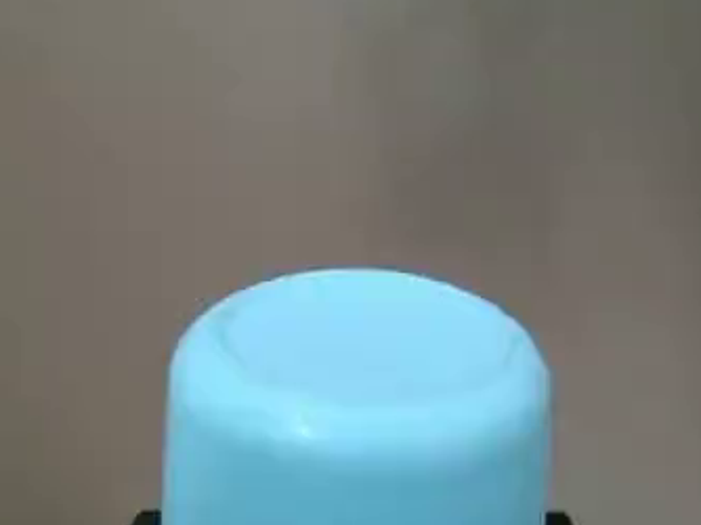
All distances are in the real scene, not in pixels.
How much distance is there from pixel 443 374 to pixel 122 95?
34.0cm

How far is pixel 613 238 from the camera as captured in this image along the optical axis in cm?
35.2

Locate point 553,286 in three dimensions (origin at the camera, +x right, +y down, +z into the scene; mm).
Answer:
(90, 11, 358)

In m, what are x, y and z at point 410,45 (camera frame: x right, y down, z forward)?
(0.028, -0.100, 0.374)

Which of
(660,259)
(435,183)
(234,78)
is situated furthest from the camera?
(234,78)

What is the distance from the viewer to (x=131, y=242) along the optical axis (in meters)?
0.41

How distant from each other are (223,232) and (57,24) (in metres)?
0.14

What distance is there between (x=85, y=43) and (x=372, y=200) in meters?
0.17

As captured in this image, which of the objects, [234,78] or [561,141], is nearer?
[561,141]

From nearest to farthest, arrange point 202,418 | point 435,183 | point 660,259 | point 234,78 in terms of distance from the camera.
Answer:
point 202,418 < point 660,259 < point 435,183 < point 234,78

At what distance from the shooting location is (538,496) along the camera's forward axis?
0.369 ft

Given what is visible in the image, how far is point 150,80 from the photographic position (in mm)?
406

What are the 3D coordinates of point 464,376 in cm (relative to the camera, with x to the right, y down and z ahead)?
(1.5, 1.5, 10.8)

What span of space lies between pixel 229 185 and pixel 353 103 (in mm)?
71

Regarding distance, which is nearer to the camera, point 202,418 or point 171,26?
point 202,418

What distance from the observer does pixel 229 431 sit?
0.338 feet

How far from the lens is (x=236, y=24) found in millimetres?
395

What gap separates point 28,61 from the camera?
422mm

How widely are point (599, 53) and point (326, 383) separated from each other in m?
0.29

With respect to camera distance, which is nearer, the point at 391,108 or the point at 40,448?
the point at 391,108

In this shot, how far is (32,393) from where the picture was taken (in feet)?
1.38

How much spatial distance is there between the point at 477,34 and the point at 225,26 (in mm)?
121

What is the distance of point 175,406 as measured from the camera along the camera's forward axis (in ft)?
0.37
